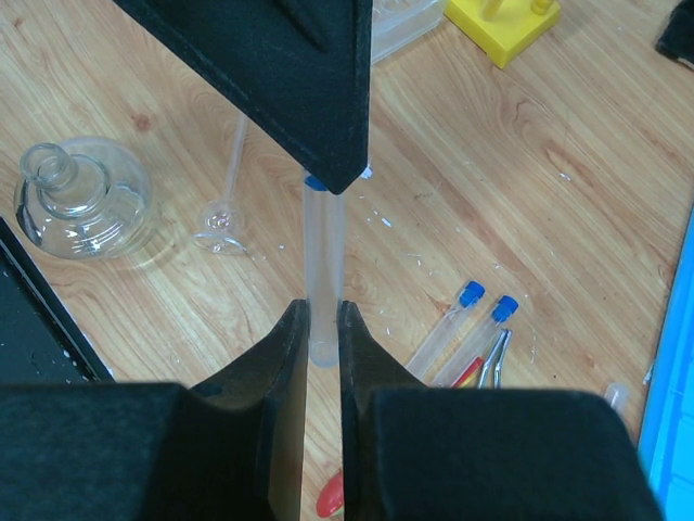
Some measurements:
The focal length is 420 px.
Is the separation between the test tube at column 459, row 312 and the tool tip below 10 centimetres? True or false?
False
